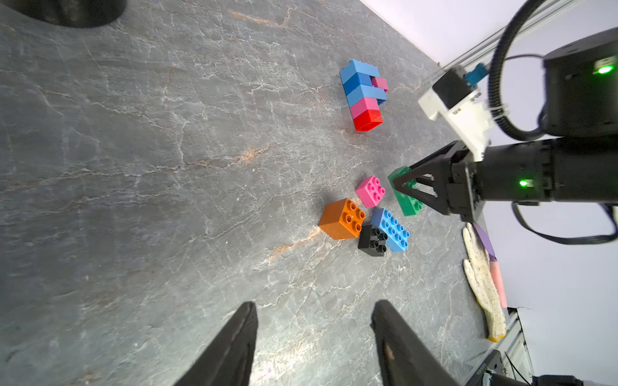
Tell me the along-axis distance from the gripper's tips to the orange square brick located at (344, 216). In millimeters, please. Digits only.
142

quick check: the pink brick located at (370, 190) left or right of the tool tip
right

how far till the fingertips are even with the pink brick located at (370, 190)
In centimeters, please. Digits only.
21.1

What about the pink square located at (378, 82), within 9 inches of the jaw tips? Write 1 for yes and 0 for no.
0

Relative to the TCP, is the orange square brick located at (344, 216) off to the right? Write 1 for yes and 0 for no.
1

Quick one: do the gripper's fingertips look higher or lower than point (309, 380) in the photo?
higher

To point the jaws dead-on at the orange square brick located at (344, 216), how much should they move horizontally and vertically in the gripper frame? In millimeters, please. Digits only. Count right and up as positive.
[37, -46]

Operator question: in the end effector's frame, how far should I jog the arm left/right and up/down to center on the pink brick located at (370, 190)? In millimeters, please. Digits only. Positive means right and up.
[83, -51]

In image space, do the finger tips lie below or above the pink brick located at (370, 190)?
below

